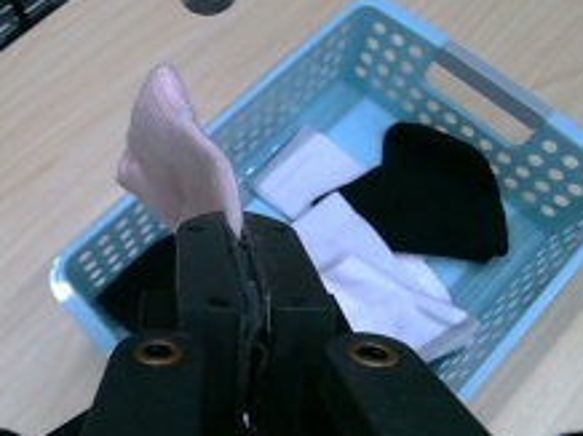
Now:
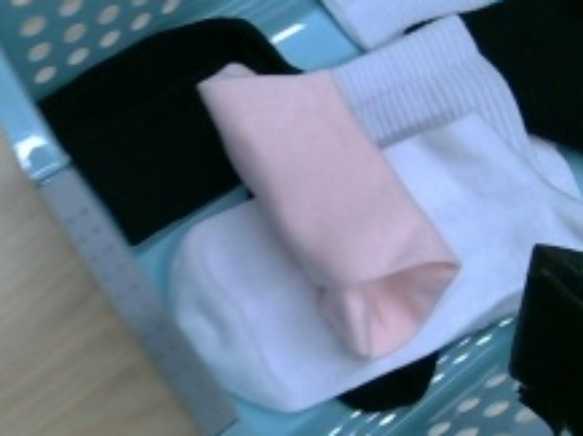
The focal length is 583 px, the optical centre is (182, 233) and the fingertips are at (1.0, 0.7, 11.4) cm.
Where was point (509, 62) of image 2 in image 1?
[379, 211]
